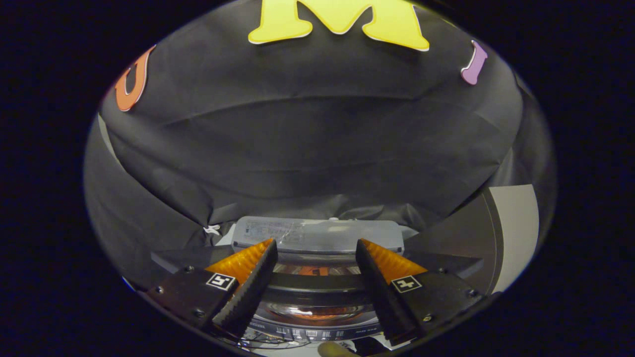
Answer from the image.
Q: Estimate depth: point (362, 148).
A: It's 36.6 centimeters away.
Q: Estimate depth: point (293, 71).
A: It's 19.8 centimeters away.
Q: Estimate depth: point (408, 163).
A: It's 41.8 centimeters away.
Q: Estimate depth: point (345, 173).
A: It's 43.7 centimeters away.
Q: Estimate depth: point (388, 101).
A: It's 25.7 centimeters away.
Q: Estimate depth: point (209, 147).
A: It's 32.4 centimeters away.
